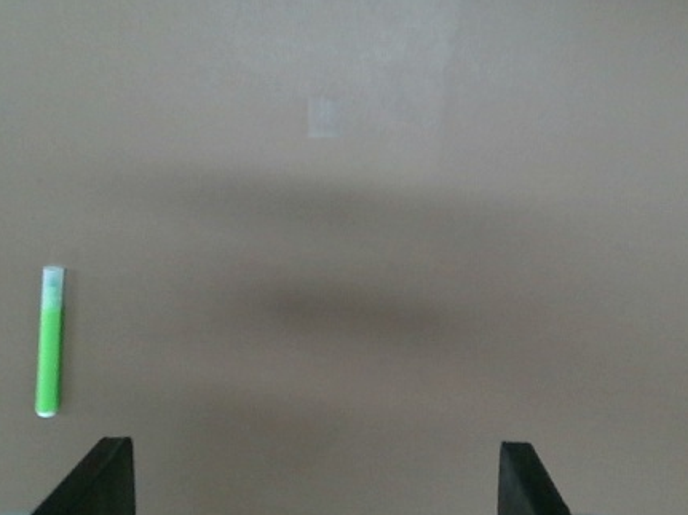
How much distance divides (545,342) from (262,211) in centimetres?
25.7

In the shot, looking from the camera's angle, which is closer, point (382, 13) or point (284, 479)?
point (382, 13)

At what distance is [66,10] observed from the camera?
0.467m

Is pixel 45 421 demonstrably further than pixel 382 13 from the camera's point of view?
Yes

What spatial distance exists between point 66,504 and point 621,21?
0.481m

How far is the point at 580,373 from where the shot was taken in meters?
0.522

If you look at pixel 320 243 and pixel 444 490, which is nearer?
pixel 320 243

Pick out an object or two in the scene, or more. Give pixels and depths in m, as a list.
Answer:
- green pen (47, 342): 0.529 m

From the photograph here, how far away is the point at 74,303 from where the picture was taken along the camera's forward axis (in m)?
0.525

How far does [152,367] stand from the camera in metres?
0.535

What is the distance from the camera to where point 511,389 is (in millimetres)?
527

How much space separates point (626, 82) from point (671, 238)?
0.132 m

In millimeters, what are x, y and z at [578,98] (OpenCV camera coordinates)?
(182, -124, 468)

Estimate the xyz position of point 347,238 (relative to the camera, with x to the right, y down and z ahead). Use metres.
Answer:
(0.003, -0.016, 0.502)

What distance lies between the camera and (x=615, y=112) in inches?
18.48

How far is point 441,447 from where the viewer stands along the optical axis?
54.2 centimetres

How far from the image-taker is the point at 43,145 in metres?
0.494

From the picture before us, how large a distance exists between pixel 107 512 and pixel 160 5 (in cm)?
41.8
